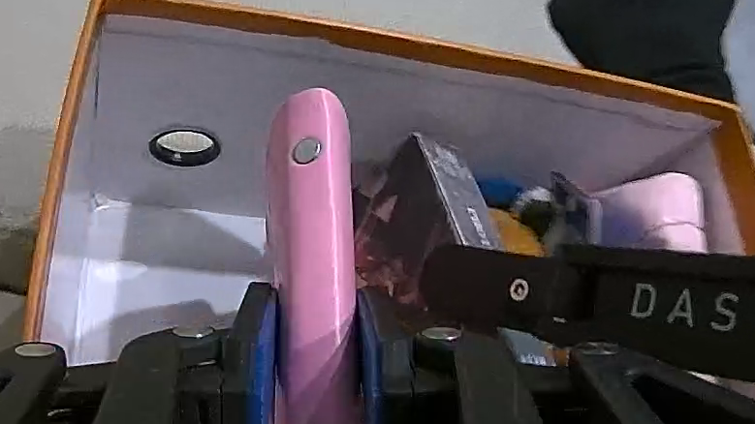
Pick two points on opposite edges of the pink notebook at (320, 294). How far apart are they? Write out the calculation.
Real size ≈ 1.5 cm
Edge pixels: (277, 296), (356, 294)
Size in the image = √((356 - 277)² + (296 - 294)²) = 79 px
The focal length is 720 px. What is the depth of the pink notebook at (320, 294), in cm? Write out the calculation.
Depth = focal length × real size / size in the image = 720 × 1.5 / 79 = 13.7 cm
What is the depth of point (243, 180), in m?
0.25
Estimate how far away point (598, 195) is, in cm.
23.2
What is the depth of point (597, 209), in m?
0.23
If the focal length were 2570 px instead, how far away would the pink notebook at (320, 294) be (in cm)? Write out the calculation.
Depth = focal length × real size / size in the image = 2570 × 1.5 / 79 = 48.8 cm
